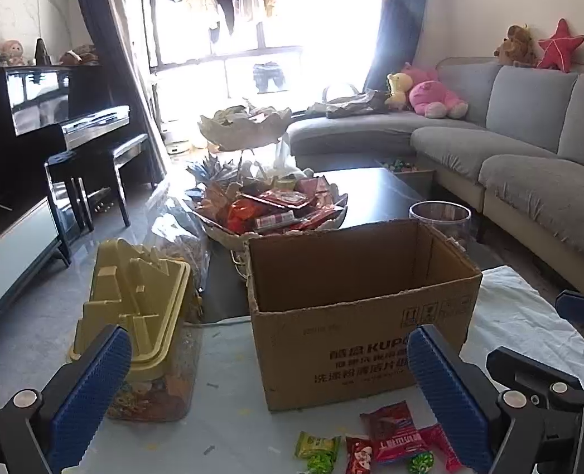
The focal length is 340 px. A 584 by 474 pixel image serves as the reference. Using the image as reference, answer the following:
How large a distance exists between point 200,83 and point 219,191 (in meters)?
3.822

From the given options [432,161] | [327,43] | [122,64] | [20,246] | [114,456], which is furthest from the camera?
[327,43]

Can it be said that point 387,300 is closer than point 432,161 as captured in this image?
Yes

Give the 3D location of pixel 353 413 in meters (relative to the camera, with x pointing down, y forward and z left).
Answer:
(0.197, 0.344, -0.072)

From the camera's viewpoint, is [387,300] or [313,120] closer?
[387,300]

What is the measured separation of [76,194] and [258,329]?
2.057 meters

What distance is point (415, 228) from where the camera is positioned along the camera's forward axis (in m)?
0.433

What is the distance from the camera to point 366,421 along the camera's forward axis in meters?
0.323

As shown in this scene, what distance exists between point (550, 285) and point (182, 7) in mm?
3925

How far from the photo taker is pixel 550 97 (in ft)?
4.406

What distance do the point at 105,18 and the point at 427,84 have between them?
2.504m

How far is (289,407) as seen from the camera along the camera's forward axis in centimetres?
35.0

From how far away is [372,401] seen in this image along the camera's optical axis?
355 mm

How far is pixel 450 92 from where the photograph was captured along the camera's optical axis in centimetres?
215.2

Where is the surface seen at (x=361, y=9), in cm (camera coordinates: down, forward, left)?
(-237.4, 298.5, -76.8)

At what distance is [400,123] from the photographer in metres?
1.929

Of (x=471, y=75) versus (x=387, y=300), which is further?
(x=471, y=75)

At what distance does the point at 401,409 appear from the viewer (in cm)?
33.2

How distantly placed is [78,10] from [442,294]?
10.671 ft

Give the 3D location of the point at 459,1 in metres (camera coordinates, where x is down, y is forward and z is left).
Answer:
(-1.911, 2.088, -1.421)

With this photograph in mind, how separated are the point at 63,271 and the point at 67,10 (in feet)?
7.513

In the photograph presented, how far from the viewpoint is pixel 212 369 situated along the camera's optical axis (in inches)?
16.29

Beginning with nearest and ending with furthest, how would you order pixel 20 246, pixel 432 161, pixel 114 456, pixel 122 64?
pixel 114 456 → pixel 20 246 → pixel 432 161 → pixel 122 64
